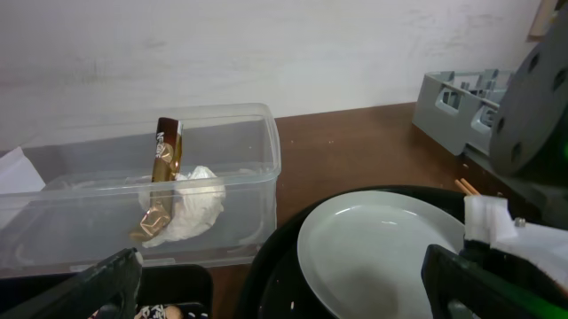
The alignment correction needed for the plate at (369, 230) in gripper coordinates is 0.098 m to the right and 0.146 m down.
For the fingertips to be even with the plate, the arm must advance 0.190 m.
